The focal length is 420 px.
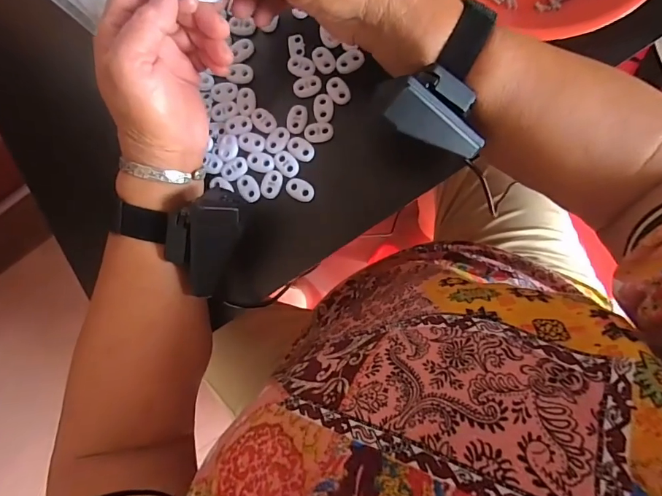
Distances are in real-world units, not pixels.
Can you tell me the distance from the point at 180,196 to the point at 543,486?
23.9 centimetres

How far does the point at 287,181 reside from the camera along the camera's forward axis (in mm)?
326

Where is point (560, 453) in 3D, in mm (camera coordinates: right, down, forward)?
(84, 75, 169)

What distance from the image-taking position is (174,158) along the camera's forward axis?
0.851ft

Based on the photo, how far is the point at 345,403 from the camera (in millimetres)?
236

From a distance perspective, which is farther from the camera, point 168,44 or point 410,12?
point 168,44

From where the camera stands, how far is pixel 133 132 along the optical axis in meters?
0.242

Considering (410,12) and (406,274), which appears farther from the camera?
(406,274)

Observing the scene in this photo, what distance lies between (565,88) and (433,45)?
79mm

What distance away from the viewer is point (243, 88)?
32.7cm

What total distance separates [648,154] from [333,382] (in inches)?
8.78

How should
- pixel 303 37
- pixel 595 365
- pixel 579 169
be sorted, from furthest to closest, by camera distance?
pixel 303 37
pixel 579 169
pixel 595 365

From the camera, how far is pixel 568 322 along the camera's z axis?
220 mm

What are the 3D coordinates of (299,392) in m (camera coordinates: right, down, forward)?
(-0.020, 0.084, 0.256)

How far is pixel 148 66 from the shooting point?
22.8cm

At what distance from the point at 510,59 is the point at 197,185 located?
0.211 metres

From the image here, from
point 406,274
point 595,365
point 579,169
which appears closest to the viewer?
point 595,365

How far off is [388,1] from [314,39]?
10.6 centimetres

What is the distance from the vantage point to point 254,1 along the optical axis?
0.893ft

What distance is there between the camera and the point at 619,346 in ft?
0.642

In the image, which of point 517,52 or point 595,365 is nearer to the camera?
point 595,365

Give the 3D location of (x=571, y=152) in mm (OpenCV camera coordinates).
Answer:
(143, -59, 257)

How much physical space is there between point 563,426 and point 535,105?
173 millimetres
